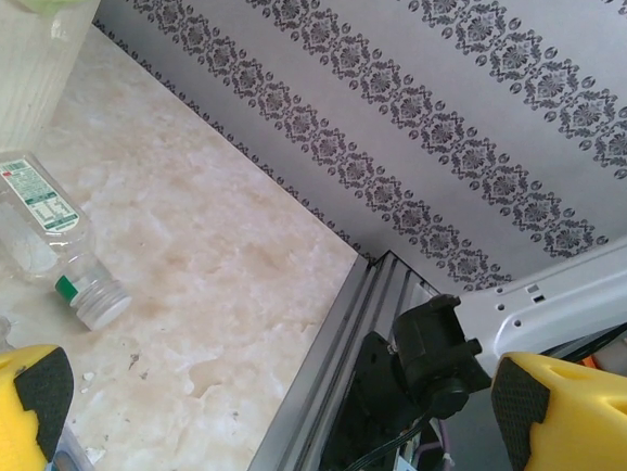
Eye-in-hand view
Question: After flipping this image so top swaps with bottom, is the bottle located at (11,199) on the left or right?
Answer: left

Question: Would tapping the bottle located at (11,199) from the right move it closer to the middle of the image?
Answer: no

